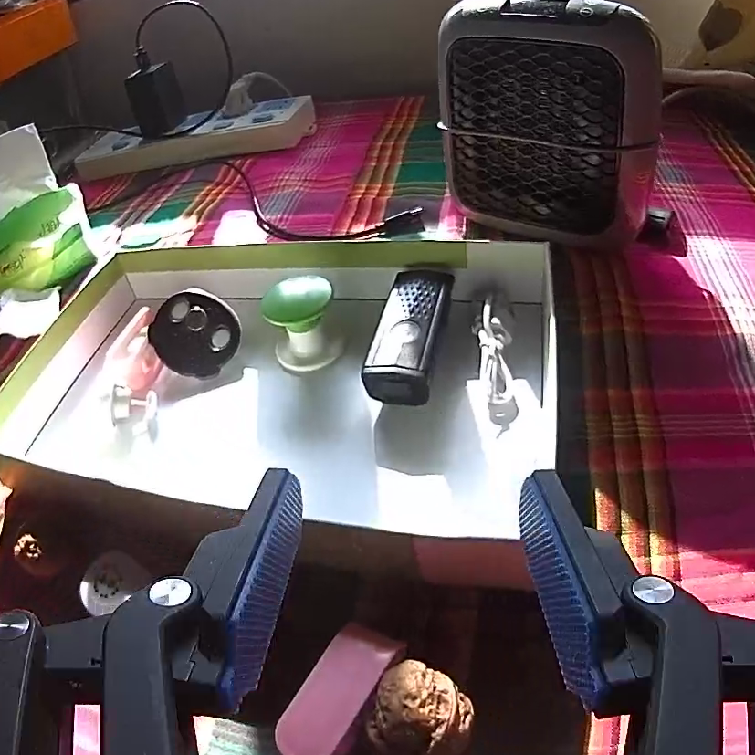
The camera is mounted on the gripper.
- In this photo, with respect to the green-topped knob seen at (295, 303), does the small heater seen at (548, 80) appear left or right?
- Right.
- Does the black remote come in wider than 1.2 cm? Write 1 for yes and 0 for no.
- 1
- From the camera's view, does the black remote sit to the right or to the left of the small heater?
- Left.
- Which direction in the image, down or up, should the small heater be moved toward the green-topped knob?
- Down.
- The small heater stays where it is. Does the black remote need to move up or down in the image to get there?
- Up.
